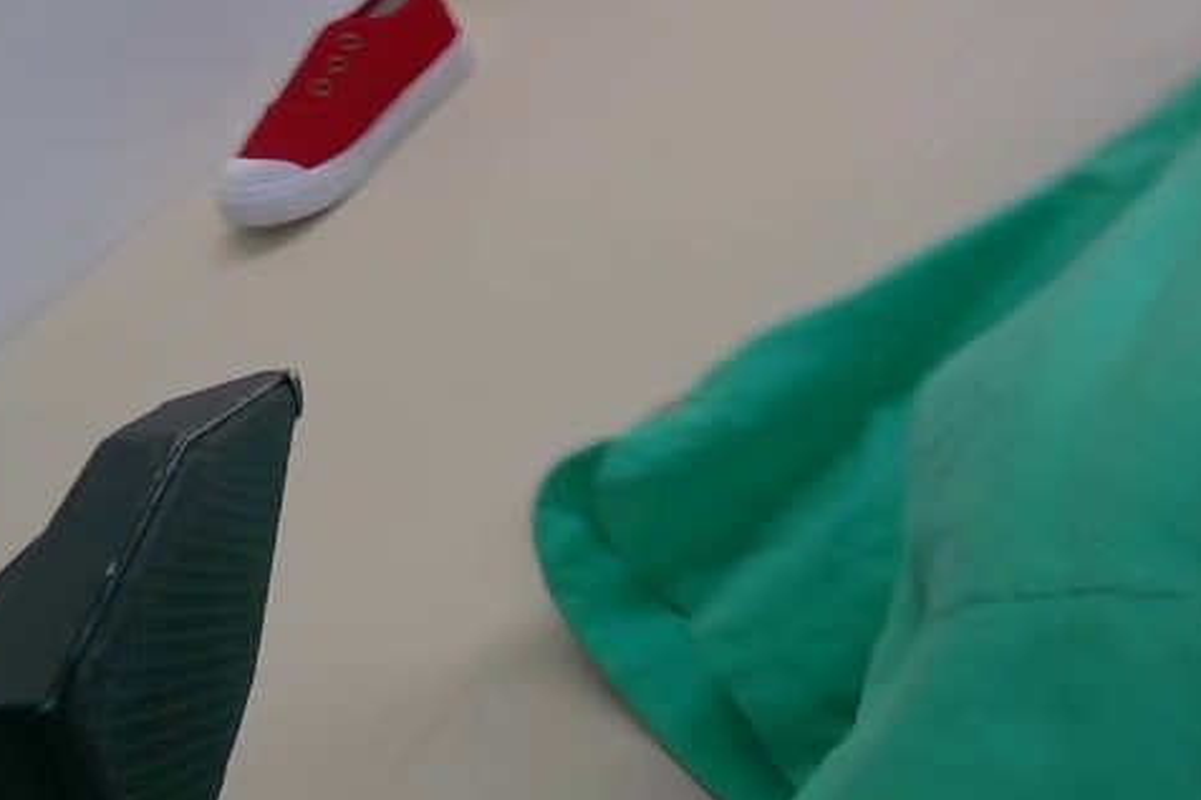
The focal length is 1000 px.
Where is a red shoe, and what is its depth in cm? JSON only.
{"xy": [344, 99], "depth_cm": 49.8}
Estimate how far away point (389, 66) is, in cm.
51.1
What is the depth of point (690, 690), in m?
0.20
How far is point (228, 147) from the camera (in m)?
0.56
